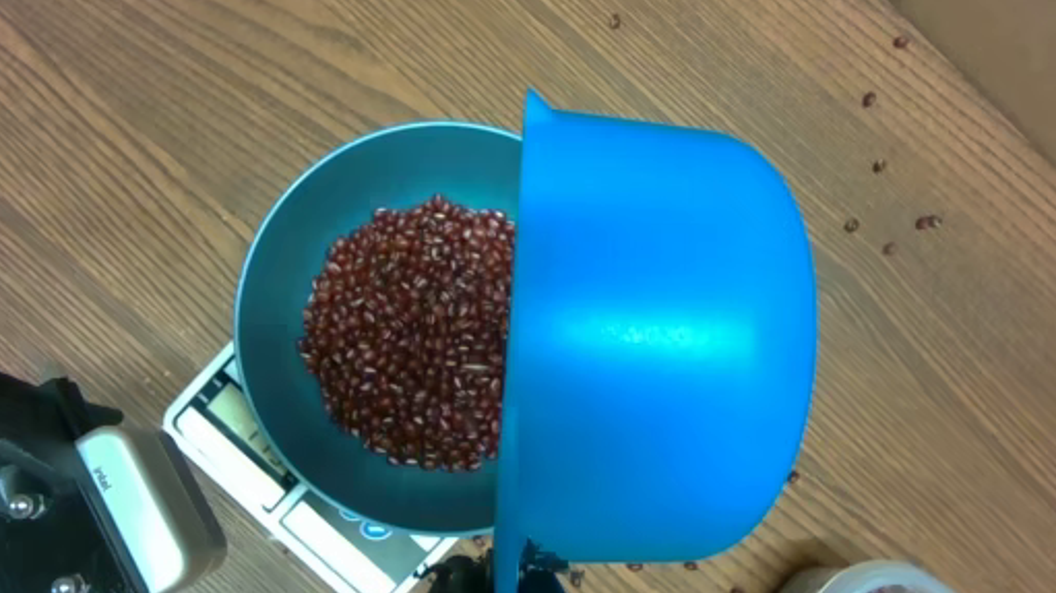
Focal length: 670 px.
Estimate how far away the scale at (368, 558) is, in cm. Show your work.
True size ≈ 15.2 cm
Edges: (189, 384), (414, 582)
Apparent size = √((414 - 189)² + (582 - 384)²) = 300 px
Depth = focal length × true size / apparent size = 670 × 15.2 / 300 = 33.9 cm
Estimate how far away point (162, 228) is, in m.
0.354
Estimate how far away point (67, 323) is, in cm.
34.5
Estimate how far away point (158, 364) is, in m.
0.350
